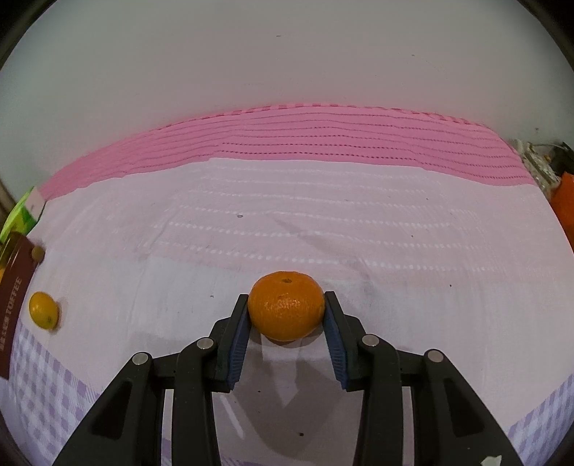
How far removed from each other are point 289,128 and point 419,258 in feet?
0.658

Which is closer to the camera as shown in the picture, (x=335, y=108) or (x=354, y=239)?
(x=354, y=239)

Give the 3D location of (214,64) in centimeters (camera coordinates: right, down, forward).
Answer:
(-10.7, -24.8, 24.6)

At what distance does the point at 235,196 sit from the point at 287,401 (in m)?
0.150

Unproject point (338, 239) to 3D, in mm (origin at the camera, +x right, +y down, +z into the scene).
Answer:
(33, 4, 139)

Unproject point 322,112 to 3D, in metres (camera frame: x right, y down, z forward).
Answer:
(0.046, -0.161, 0.264)

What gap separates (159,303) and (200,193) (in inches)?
4.02

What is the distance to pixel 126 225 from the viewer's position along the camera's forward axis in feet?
0.581

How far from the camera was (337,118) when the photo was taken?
9.85 inches

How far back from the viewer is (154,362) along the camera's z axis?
0.062m

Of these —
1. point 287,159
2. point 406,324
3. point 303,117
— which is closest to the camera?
point 406,324

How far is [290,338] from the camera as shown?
0.095m

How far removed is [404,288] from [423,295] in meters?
0.013

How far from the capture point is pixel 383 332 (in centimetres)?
9.8

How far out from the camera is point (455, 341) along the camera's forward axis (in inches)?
3.33

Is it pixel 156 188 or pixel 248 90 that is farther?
pixel 248 90

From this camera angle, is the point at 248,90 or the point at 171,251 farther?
the point at 248,90

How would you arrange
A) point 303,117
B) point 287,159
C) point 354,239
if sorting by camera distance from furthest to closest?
point 303,117 > point 287,159 > point 354,239

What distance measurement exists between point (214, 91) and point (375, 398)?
14.91 inches

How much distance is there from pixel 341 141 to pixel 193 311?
0.208 m

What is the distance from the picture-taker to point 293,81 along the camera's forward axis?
0.266m

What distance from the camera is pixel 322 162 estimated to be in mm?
196

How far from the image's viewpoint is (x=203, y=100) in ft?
0.956
